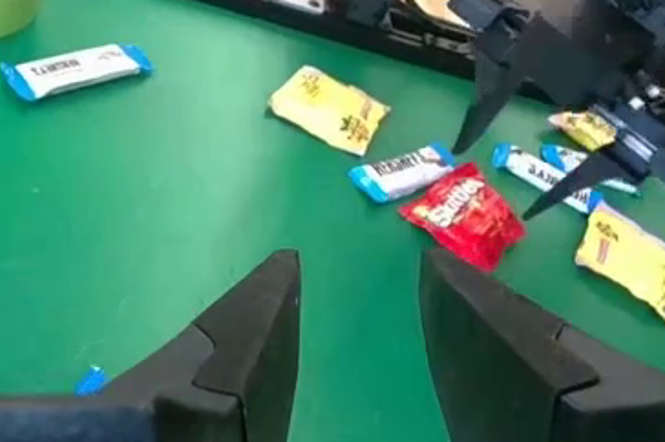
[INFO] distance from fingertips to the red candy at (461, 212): 11.9 inches
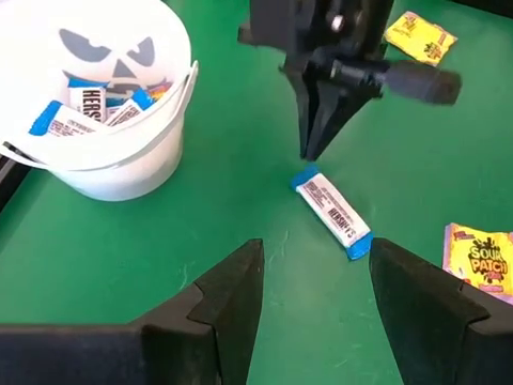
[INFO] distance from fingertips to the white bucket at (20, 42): 11.3 inches
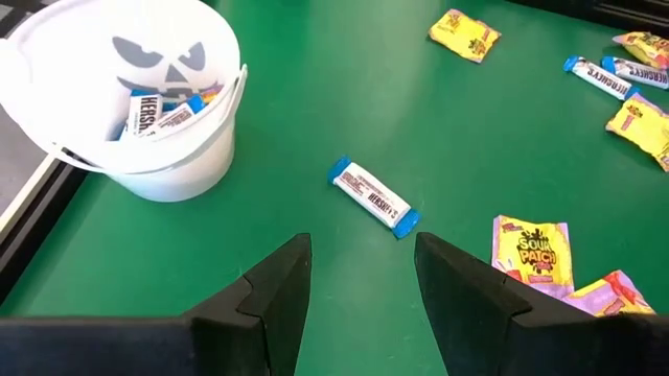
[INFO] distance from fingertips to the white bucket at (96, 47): 11.4 inches
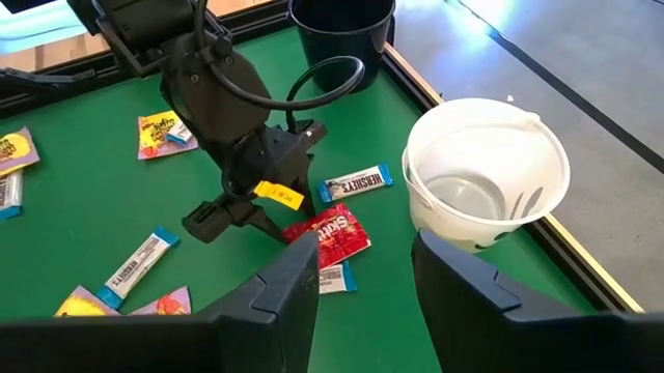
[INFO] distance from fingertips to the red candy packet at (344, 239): 11.1 inches
